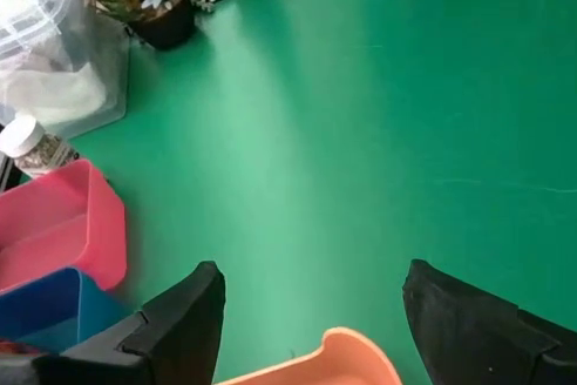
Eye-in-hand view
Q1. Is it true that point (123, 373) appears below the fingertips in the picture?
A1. Yes.

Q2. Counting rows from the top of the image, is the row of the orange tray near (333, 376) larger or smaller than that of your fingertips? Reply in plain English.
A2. The row number is larger for the orange tray near (333, 376).

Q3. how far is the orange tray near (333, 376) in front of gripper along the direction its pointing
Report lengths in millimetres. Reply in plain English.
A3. Something like 112 millimetres.

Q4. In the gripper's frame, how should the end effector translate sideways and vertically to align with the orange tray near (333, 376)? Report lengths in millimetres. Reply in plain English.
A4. It's 28 millimetres to the right and 139 millimetres down in the gripper's frame.

